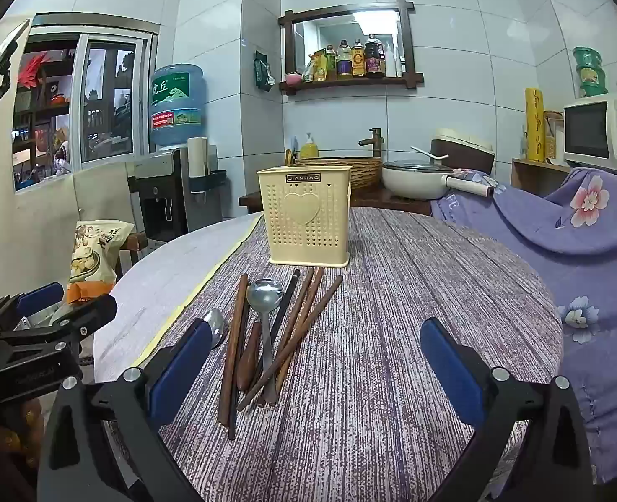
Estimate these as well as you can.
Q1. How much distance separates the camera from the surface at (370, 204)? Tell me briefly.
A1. Approximately 887 mm.

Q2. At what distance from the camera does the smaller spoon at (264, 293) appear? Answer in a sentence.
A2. I'd estimate 311 mm.

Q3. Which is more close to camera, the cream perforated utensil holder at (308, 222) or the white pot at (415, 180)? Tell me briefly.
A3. Looks like the cream perforated utensil holder.

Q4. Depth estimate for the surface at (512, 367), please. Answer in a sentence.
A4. It's about 172 mm away.

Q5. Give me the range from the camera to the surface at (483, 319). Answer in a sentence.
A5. It's 247 mm away.

